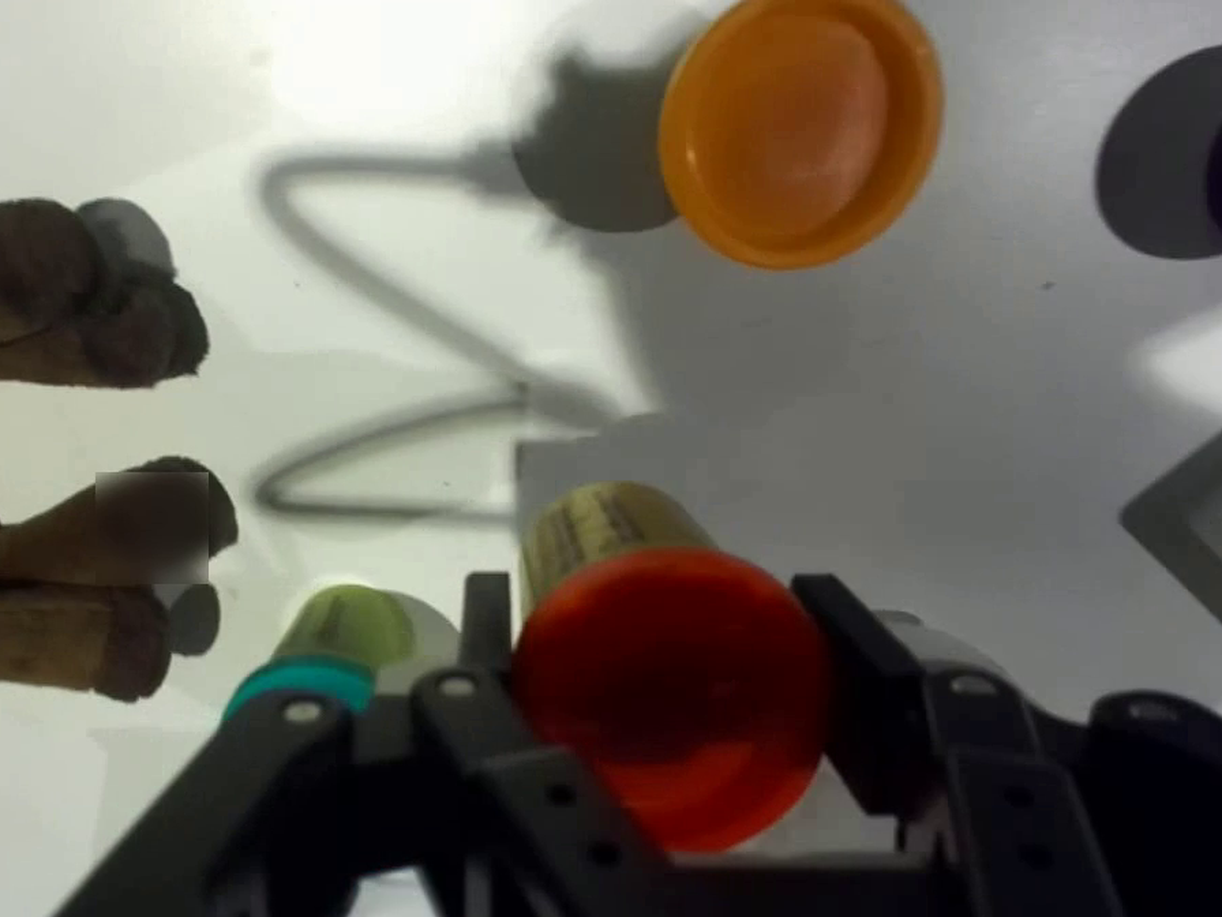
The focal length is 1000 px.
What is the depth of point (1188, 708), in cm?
11.7
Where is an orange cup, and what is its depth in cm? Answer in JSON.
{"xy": [798, 141], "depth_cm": 18.9}
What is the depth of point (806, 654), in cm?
14.4
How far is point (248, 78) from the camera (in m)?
0.240
